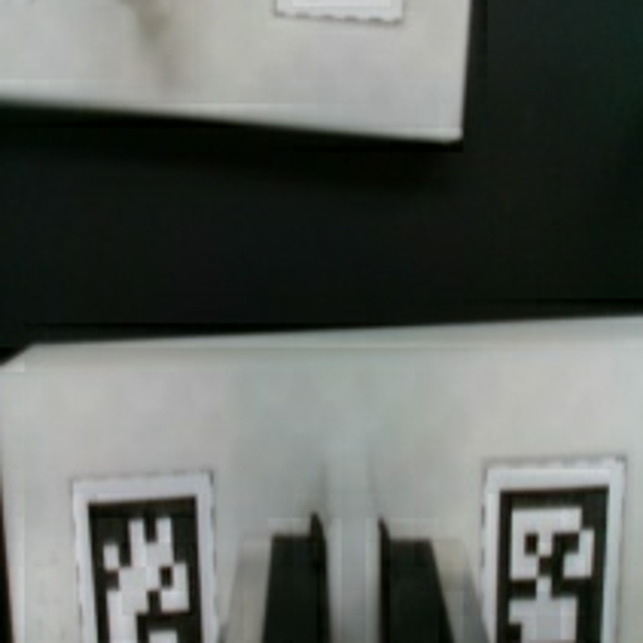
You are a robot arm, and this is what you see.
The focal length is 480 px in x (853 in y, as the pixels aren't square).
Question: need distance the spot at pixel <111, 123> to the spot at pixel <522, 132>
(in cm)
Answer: around 8.7 cm

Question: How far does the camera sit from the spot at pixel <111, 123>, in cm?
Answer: around 10.5 cm

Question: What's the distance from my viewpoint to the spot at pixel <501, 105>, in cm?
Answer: around 10.0 cm

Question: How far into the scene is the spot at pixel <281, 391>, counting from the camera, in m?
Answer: around 0.109 m

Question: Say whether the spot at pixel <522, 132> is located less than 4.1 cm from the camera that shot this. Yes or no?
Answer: no

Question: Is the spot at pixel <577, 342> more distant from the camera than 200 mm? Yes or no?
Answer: no

